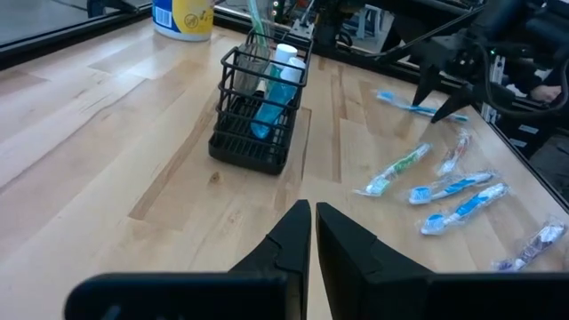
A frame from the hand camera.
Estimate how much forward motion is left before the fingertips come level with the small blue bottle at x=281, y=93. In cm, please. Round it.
19 cm ahead.

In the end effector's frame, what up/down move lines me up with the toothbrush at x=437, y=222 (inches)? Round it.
Move 4 in down.

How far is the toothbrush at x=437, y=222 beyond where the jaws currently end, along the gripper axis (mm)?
Something like 145 mm.

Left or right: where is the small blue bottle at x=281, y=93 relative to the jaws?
Left, I think.

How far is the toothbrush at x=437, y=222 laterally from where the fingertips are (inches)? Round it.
About 5 in to the right.

